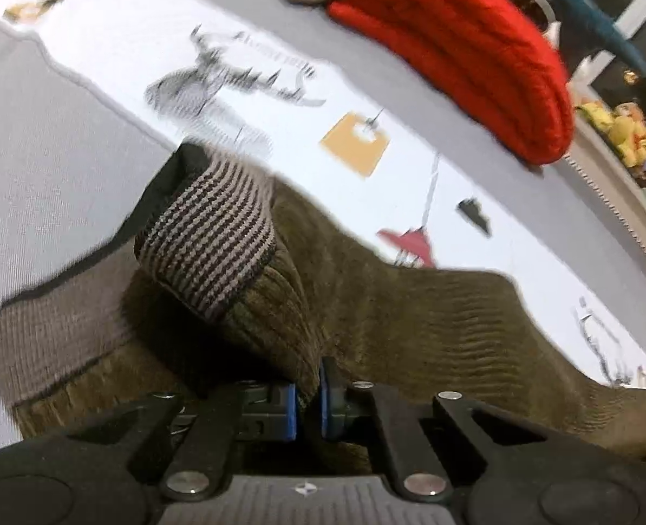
Query: From this vantage point, how far off is the point at (620, 187) in m?
Result: That's 1.131m.
Query: Please report the distance between the lens and the point at (167, 84). Answer in m.
Result: The point at (167, 84) sits about 0.315m away.
Query: What's the depth to the point at (278, 161) in m?
Result: I'd say 0.325m.
Query: In terms of distance from the camera, does the point at (537, 263) exceed the point at (398, 99)?
Result: No.
